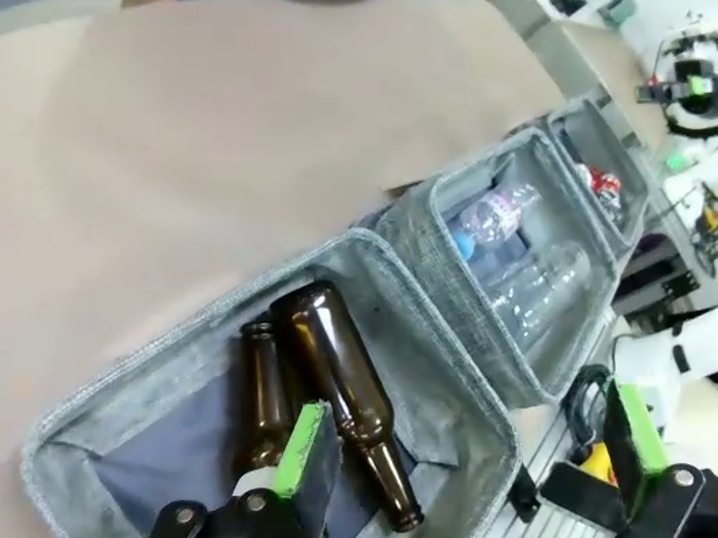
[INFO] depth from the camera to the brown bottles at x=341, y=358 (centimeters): 33.3
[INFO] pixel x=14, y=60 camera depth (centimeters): 32.8
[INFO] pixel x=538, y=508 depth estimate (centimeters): 64.2
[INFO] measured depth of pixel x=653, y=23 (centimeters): 244.4
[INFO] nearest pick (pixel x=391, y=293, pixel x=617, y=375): pixel x=391, y=293
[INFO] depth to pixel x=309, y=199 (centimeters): 45.2
